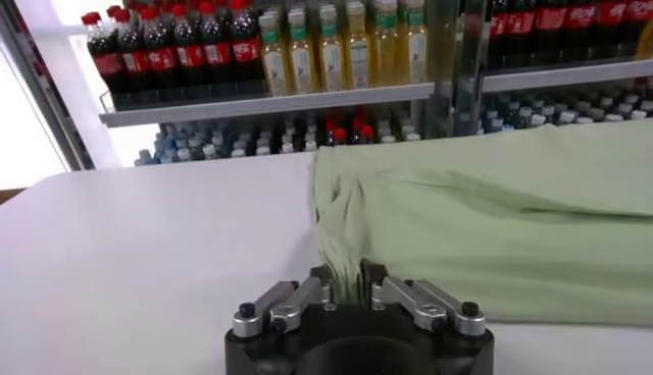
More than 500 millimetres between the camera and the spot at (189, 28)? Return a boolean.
true
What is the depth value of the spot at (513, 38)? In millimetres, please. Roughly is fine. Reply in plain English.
From the lens, the spot at (513, 38) is about 797 millimetres away.
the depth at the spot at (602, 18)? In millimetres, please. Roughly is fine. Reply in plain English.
The spot at (602, 18) appears at a camera distance of 785 millimetres.
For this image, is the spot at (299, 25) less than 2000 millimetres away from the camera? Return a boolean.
true
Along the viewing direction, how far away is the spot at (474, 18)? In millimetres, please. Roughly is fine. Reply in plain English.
The spot at (474, 18) appears at a camera distance of 698 millimetres.
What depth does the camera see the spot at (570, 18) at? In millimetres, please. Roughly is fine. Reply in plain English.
Looking through the camera, the spot at (570, 18) is about 783 millimetres away.
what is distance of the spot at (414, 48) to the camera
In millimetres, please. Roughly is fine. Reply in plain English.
The spot at (414, 48) appears at a camera distance of 798 millimetres.
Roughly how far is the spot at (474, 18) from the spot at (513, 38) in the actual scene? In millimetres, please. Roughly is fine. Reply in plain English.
The spot at (474, 18) and the spot at (513, 38) are 169 millimetres apart.
